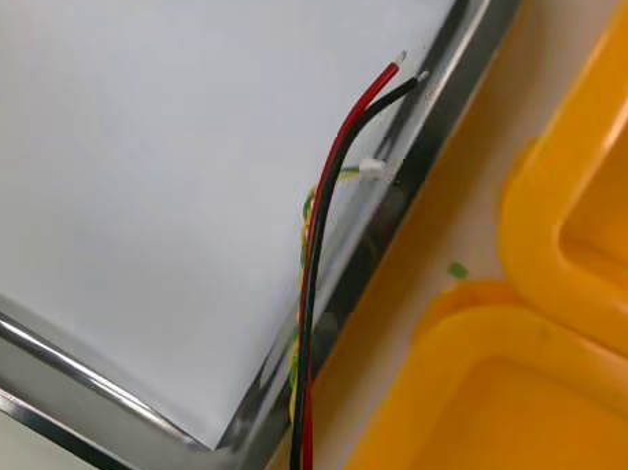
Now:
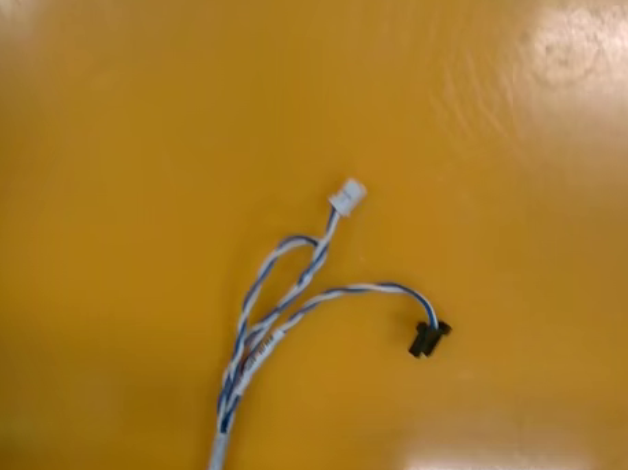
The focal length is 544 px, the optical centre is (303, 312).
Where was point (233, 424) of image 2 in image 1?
out of view
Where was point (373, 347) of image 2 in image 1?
out of view
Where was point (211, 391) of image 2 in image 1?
out of view
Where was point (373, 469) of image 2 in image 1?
out of view
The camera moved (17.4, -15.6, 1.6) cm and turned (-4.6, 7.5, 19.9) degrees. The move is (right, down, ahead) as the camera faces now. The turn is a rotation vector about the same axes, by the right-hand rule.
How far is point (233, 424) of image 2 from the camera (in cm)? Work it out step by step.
Same point in image 1: out of view, so can't triangulate
Estimated depth: about 16.9 cm
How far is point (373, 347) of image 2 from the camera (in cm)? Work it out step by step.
Same point in image 1: out of view, so can't triangulate
Estimated depth: about 16.0 cm
